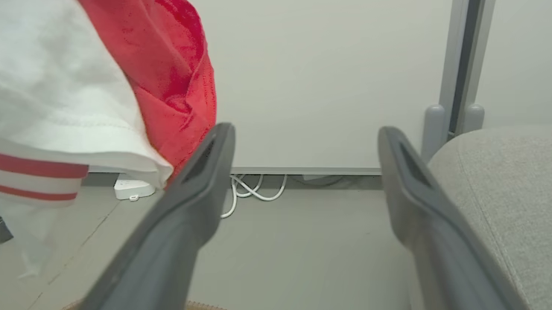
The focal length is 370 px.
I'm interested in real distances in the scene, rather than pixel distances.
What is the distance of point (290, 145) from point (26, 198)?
0.662 meters

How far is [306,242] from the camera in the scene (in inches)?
30.43

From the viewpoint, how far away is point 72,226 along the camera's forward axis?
2.895ft

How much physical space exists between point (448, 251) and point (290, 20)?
666 millimetres

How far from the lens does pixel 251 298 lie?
0.680 metres

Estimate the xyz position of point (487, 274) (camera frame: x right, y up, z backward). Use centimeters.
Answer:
(3.6, -2.1, -6.1)

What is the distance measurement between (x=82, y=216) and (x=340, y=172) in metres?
0.616

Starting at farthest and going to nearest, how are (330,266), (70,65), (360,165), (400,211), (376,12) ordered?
1. (360,165)
2. (330,266)
3. (376,12)
4. (70,65)
5. (400,211)

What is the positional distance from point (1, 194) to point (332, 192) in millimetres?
764

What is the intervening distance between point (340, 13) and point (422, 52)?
17.7 cm

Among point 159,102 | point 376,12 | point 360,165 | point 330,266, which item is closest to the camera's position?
point 159,102

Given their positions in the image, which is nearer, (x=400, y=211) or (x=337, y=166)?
(x=400, y=211)

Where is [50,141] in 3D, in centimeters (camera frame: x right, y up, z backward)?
(-7.8, 0.5, -13.2)

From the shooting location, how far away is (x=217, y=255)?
76.9cm

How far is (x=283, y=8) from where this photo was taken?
2.171 feet

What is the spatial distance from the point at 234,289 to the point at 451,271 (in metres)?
0.683

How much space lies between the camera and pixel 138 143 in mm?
153

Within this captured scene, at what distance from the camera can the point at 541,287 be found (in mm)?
253

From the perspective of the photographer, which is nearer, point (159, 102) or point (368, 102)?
point (159, 102)

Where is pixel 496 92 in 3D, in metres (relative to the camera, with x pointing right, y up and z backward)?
(0.446, 0.125, -0.689)

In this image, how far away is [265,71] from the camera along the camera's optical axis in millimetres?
738

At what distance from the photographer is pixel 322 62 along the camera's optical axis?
707 millimetres

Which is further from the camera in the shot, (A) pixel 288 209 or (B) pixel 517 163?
(A) pixel 288 209
